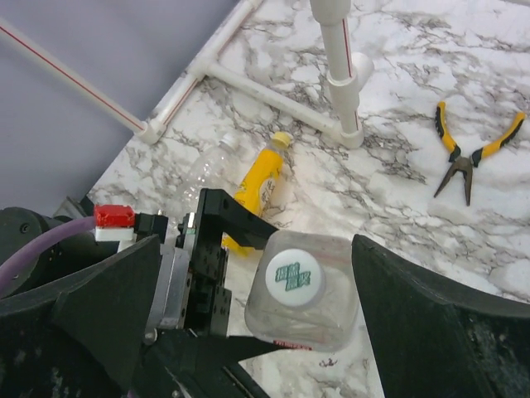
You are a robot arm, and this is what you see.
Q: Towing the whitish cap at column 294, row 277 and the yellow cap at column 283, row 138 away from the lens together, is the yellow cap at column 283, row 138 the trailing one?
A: No
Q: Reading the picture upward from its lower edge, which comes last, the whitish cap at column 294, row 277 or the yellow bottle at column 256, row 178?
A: The yellow bottle
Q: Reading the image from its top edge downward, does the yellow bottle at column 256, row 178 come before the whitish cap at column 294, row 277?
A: Yes
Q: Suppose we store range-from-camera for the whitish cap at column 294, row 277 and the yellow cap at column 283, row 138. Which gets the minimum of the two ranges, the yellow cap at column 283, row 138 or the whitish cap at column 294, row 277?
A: The whitish cap
